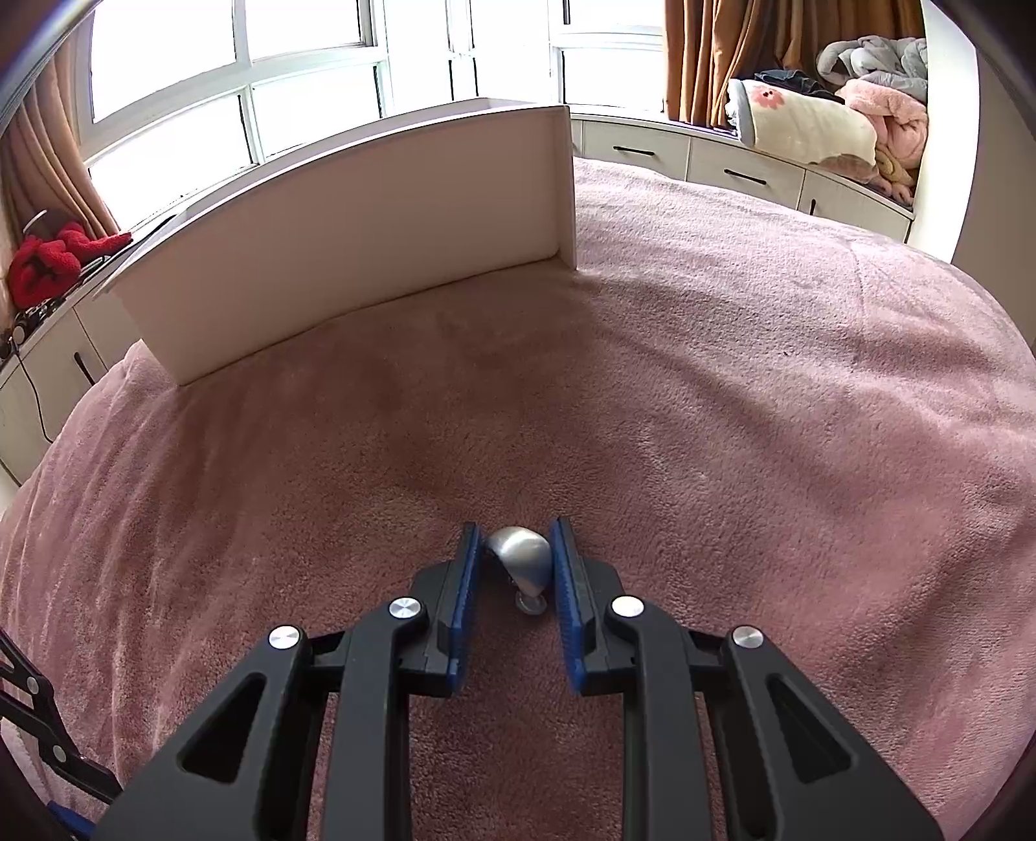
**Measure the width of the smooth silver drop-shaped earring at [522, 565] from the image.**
Around 1.4cm

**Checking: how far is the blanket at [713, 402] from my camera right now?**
Around 14.3cm

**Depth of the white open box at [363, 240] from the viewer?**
Around 18.4cm

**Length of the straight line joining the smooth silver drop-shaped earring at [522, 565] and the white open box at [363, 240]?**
Around 18.0cm

